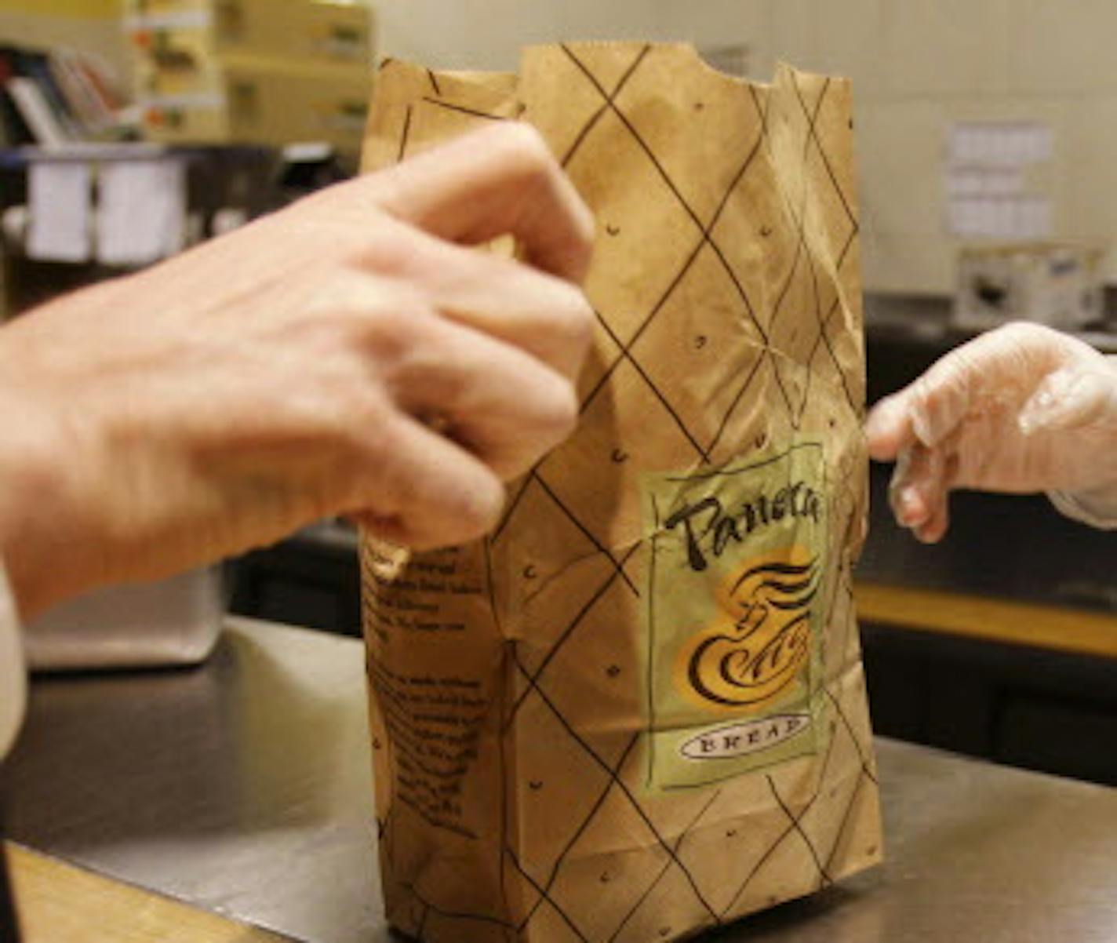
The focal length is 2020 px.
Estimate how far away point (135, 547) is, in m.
0.71
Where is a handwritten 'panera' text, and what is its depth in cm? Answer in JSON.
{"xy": [740, 519], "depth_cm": 92.1}
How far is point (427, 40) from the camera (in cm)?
307.7
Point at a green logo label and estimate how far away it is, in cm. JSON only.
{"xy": [735, 617], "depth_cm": 92.2}
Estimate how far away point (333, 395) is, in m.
0.71
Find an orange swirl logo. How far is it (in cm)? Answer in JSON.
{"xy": [758, 630], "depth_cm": 92.9}
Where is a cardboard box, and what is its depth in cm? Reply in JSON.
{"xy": [265, 107], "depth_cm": 275.9}
